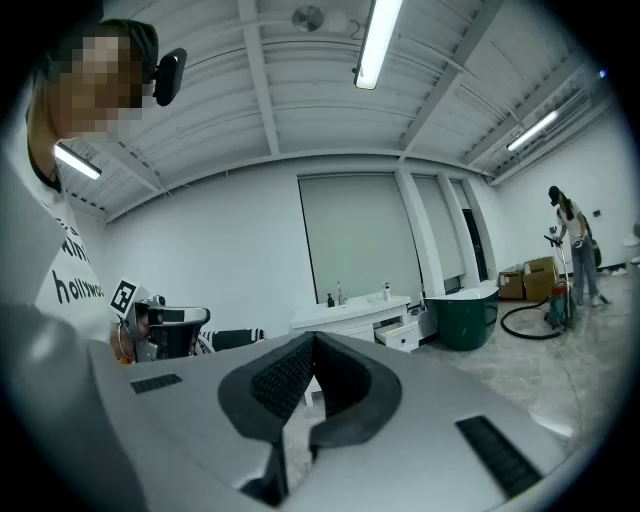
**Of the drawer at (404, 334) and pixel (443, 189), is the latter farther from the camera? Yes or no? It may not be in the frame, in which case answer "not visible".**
yes

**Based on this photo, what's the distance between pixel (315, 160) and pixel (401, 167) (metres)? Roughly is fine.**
approx. 1.5 meters

